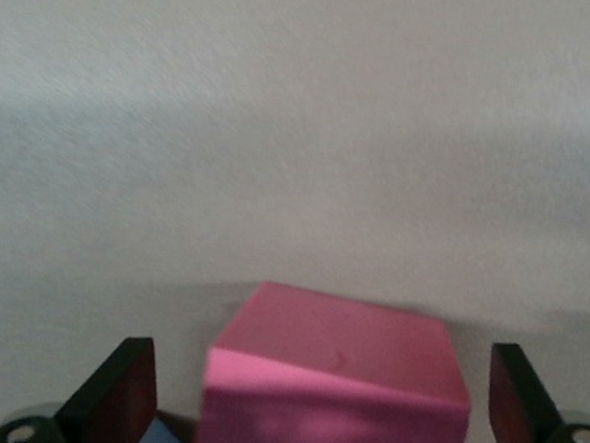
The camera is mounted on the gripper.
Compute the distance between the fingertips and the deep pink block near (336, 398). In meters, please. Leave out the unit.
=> 0.040
